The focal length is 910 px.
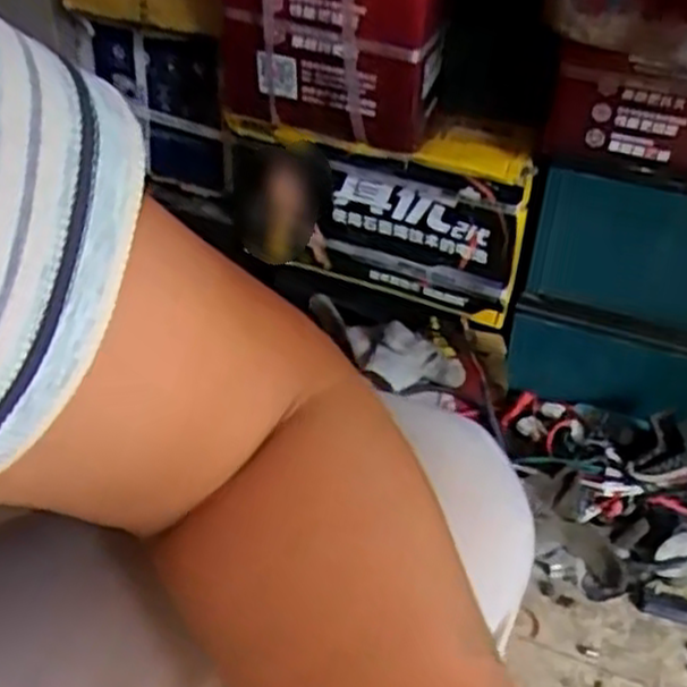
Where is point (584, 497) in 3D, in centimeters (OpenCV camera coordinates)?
(22.8, 14.6, 85.4)

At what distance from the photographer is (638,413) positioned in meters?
0.91

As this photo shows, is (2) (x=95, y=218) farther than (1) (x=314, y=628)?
No

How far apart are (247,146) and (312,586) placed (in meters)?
0.72

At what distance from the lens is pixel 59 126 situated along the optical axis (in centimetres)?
20.8

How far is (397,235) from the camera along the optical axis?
919mm

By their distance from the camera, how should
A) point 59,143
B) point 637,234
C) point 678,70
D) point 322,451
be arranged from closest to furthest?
point 59,143 < point 322,451 < point 678,70 < point 637,234

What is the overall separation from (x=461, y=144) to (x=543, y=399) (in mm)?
293

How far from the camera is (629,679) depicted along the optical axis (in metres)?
0.78

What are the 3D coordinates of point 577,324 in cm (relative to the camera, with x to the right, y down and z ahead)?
(22.9, -1.8, 88.5)

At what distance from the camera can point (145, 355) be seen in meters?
0.26

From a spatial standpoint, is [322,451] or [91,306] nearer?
[91,306]

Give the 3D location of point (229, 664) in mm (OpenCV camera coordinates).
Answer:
(-36, 102, 286)

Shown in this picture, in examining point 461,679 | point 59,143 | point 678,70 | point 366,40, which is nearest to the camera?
point 59,143

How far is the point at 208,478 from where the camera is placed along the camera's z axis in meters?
0.28

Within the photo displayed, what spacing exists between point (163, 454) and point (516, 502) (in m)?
0.17

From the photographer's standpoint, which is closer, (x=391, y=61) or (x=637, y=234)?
(x=391, y=61)

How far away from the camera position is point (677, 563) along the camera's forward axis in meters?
0.84

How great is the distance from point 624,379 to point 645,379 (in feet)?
0.07

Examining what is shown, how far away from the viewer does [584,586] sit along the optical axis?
2.735 ft

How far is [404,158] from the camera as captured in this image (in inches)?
32.93

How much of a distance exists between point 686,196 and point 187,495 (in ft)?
2.03

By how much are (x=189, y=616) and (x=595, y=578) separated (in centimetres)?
62.0
